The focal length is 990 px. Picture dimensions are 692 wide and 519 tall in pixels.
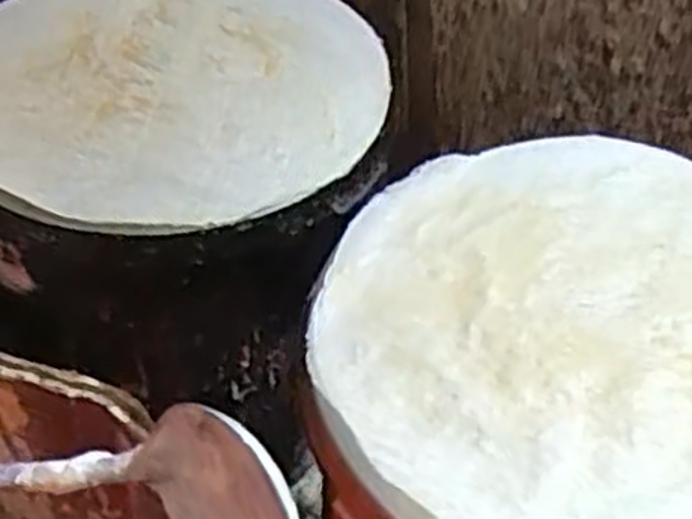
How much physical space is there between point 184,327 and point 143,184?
0.128 m

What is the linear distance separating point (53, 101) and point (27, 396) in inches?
9.65

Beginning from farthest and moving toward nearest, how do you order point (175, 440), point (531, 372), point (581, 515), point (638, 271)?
point (638, 271)
point (531, 372)
point (581, 515)
point (175, 440)

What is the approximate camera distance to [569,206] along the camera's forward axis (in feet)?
2.348

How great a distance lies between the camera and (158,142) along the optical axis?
77.1cm

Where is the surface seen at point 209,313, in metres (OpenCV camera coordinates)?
(-0.110, 0.044, 0.793)

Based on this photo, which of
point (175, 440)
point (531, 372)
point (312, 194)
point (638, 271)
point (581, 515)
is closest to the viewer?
point (175, 440)

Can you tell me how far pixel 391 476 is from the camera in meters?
0.552

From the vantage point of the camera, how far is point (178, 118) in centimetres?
78.6

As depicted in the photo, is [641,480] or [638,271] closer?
[641,480]

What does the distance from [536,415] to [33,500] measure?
52.2cm

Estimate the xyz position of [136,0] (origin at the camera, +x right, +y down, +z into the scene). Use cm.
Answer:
(-19.4, -23.9, 90.7)

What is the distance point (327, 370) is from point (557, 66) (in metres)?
0.906

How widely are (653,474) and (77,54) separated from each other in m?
0.574

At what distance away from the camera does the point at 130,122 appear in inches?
31.01

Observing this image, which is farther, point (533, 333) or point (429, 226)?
point (429, 226)

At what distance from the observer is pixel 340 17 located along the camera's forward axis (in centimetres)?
92.9

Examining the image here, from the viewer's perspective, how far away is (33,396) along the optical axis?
723 mm

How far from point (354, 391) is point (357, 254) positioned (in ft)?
0.368

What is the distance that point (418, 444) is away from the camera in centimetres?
57.2

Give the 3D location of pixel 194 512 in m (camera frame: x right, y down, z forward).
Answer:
(-0.070, 0.117, 0.452)

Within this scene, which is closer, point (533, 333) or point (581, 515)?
point (581, 515)

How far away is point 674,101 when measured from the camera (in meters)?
1.139
